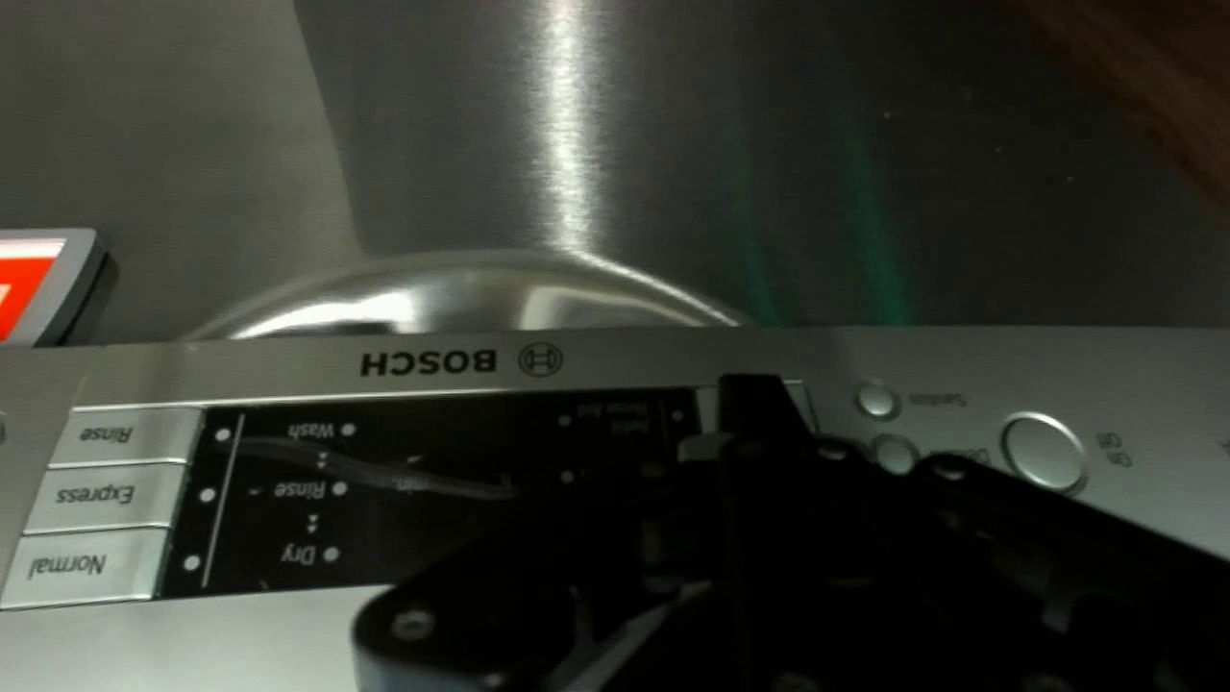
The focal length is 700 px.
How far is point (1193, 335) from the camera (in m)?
0.214
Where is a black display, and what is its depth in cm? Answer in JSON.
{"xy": [343, 488], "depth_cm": 16.1}
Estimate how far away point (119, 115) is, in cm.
27.4
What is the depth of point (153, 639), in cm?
14.1
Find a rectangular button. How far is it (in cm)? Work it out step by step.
Pixel: (74, 568)
Opposite edges: (81, 533), (85, 601)
Size in the image = √((85 - 81)² + (601 - 533)²) = 68 px
Physical size ≈ 1.5 cm
Depth = focal length · physical size / size in the image = 700 · 1.5 / 68 = 15.4 cm
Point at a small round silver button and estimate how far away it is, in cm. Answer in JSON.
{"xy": [1044, 450], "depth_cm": 18.3}
